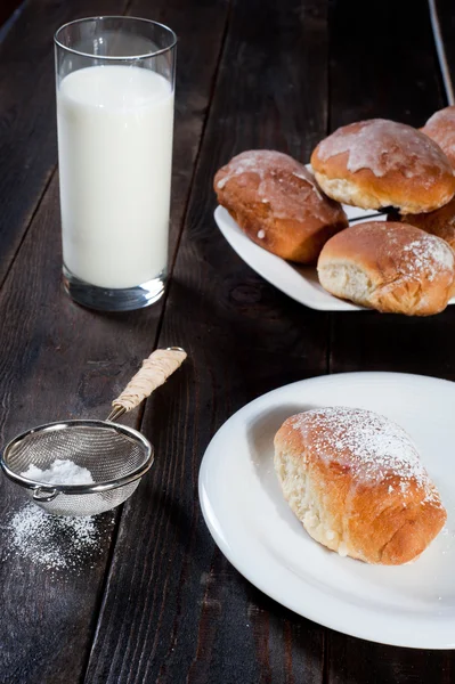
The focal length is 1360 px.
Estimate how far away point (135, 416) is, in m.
0.672
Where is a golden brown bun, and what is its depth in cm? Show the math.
Pixel: (357, 485)
Edges: (286, 421), (425, 546)
Size in the image = √((425 - 286)² + (546 - 421)²) = 187 px
True size ≈ 7.8 cm
Distance from the camera = focal length × true size / size in the image = 1360 × 7.8 / 187 = 56.7 cm
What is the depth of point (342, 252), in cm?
72.2
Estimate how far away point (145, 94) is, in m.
0.701
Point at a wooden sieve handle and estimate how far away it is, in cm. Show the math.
Pixel: (148, 379)
Edges: (107, 418), (179, 348)
Size in the image = √((179 - 107)² + (418 - 348)²) = 100 px
True size ≈ 5.0 cm
Distance from the camera = focal length × true size / size in the image = 1360 × 5.0 / 100 = 68.0 cm
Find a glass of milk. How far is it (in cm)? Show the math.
Pixel: (114, 159)
Edges: (114, 17), (114, 309)
Size in the image = 309 - 17 = 292 px
True size ≈ 15.4 cm
Distance from the camera = focal length × true size / size in the image = 1360 × 15.4 / 292 = 71.7 cm
